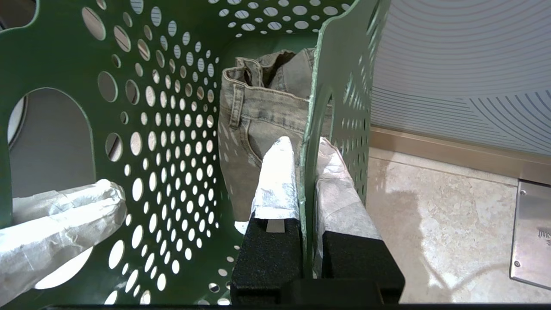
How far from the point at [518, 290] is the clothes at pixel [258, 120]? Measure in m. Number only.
0.653
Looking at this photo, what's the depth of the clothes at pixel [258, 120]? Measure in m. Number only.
0.302
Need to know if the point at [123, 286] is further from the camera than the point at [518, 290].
nope
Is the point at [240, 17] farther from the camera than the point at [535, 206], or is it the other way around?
point at [535, 206]
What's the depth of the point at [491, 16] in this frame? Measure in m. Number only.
0.303
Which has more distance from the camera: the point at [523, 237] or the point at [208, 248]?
point at [523, 237]
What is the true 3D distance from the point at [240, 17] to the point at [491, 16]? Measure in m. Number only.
0.273
